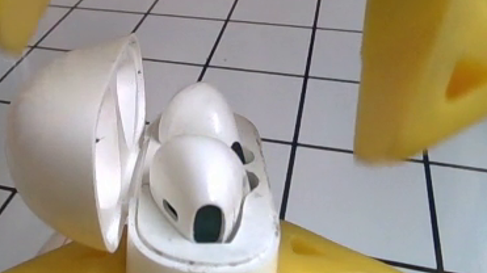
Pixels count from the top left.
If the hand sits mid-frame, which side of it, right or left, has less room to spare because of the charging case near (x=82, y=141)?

Left

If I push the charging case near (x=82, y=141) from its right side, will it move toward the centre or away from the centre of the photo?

Away from the centre

